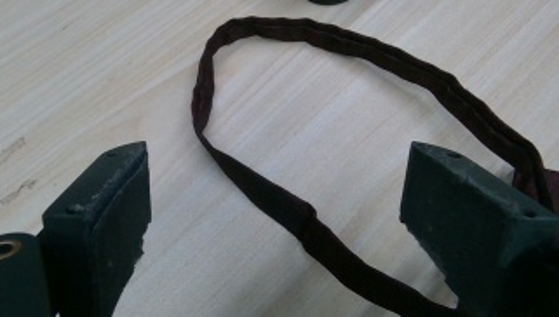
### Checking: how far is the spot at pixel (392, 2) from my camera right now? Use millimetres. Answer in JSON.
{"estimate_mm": 208}

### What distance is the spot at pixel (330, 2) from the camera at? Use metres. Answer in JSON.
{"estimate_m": 0.208}

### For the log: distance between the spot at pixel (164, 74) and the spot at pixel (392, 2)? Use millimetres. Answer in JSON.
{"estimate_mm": 130}

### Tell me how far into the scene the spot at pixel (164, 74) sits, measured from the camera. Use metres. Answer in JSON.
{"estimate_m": 0.196}

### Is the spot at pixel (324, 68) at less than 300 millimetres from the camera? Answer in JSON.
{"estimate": true}

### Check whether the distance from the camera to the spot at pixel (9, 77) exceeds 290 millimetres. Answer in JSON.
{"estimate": false}

